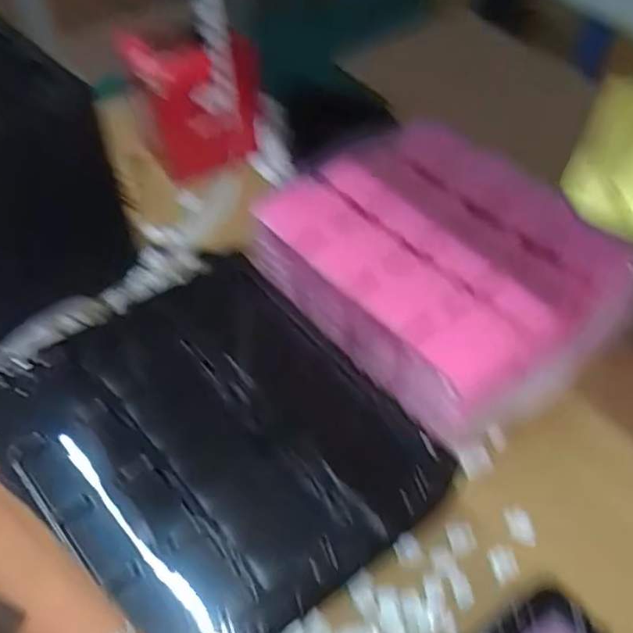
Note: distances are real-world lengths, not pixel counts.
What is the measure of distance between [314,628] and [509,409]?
1.028ft

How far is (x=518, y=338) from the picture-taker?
0.633 metres

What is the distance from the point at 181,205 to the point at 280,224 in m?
0.264

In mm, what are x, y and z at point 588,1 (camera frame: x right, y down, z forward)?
(137, -150, 351)

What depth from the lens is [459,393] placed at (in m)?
0.592

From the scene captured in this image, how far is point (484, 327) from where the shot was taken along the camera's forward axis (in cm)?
61.1

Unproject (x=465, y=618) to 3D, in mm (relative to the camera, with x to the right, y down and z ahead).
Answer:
(149, 299, 549)

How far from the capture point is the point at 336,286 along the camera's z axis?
2.160 feet

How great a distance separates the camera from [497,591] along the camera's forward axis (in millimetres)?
560

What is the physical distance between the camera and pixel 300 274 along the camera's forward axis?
72.5 centimetres

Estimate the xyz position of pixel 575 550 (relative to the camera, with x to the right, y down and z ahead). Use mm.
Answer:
(261, 236, 571)

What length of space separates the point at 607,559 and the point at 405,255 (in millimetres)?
379

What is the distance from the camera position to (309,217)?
737mm

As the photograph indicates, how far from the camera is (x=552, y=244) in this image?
26.91 inches

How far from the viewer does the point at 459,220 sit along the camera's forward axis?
72.5 cm
